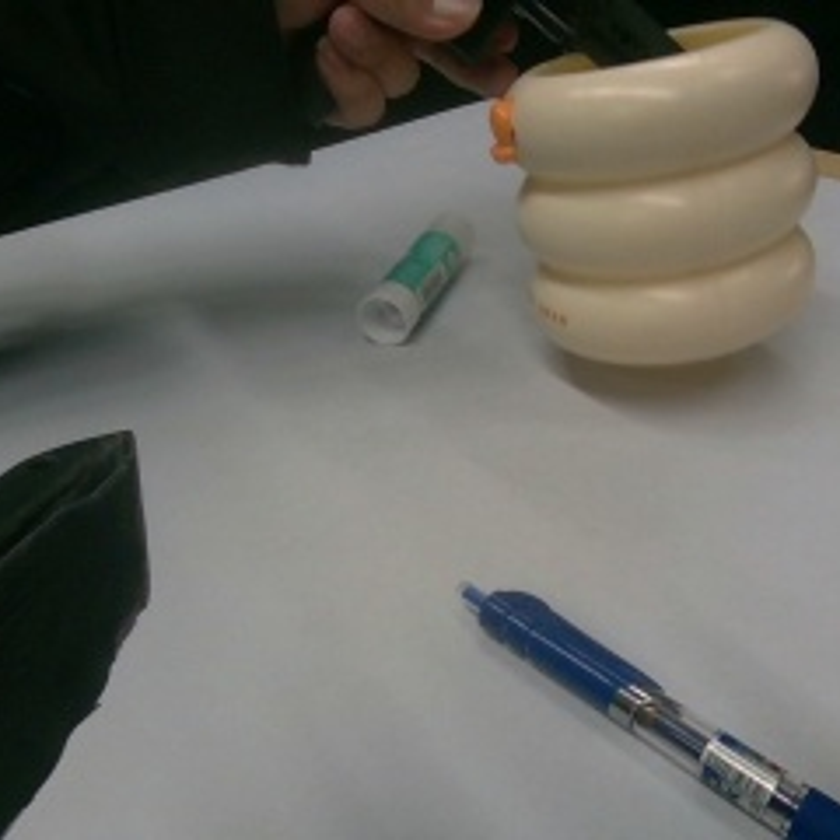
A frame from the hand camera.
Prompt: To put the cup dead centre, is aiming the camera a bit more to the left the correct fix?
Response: No

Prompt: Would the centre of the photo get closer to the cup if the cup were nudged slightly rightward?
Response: No

